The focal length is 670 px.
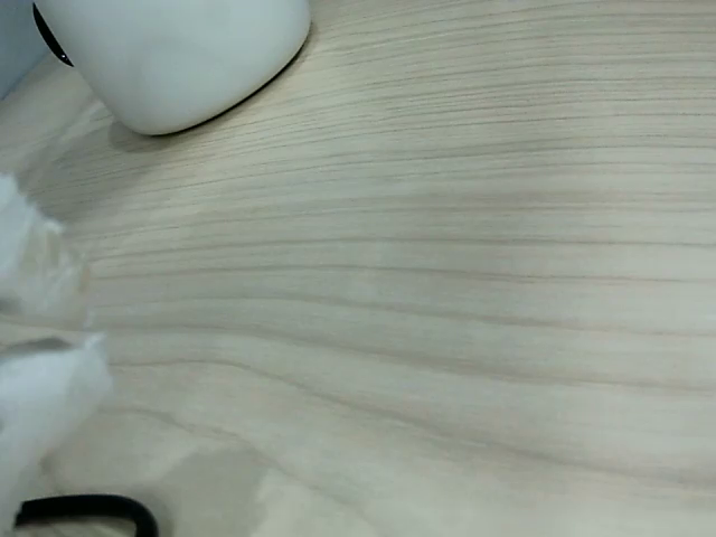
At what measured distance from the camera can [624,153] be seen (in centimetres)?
11.9

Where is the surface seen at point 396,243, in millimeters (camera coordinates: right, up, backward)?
(2, 8, -127)

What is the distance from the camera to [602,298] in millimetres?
100

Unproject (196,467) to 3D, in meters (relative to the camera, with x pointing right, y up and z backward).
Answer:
(-0.034, -0.032, -0.108)

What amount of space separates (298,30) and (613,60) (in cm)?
10.5

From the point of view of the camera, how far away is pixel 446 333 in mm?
107

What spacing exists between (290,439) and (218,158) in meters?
0.101

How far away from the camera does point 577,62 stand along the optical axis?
145 mm

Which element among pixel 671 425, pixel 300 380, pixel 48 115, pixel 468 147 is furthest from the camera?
pixel 48 115

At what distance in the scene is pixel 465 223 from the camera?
0.123 meters

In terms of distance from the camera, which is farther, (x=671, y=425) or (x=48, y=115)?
(x=48, y=115)

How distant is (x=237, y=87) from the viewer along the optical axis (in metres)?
0.190

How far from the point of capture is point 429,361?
0.345ft

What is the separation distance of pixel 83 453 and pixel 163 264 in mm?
53

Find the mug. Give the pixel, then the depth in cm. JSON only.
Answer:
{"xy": [180, 50], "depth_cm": 17.2}

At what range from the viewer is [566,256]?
0.354 feet

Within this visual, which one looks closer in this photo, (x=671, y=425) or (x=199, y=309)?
(x=671, y=425)

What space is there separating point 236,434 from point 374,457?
2.7 cm
